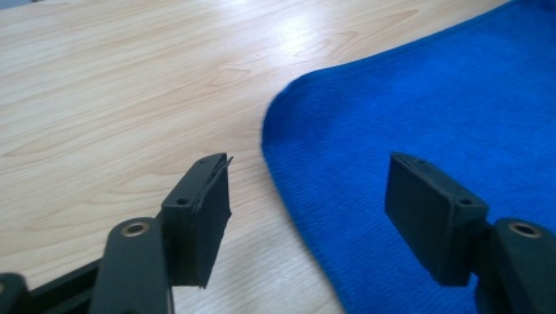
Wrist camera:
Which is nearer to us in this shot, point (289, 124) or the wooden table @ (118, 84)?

The nearer one is point (289, 124).

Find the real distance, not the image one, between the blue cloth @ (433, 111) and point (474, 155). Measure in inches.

They're about 1.4 in apart.

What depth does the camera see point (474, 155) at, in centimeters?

It's 16.4 cm away.

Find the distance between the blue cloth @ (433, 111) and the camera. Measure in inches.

7.1 in, roughly.

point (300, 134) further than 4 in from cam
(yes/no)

Yes.

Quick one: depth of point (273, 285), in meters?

Close to 0.126 m.

